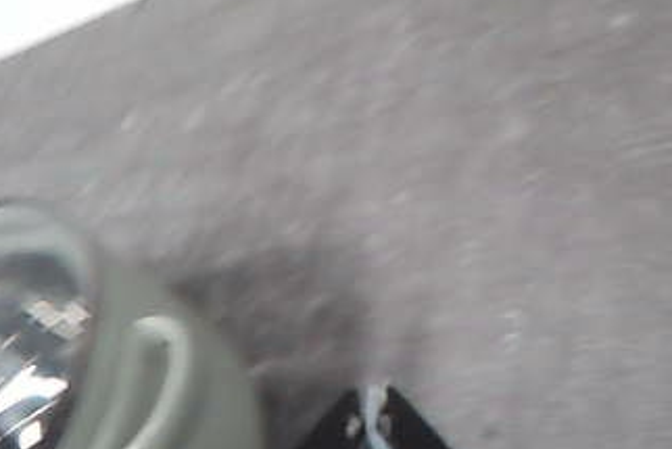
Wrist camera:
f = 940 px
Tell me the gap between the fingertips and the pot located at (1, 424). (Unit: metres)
0.411
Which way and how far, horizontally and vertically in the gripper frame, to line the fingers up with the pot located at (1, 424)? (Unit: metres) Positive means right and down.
(-0.191, 0.199)
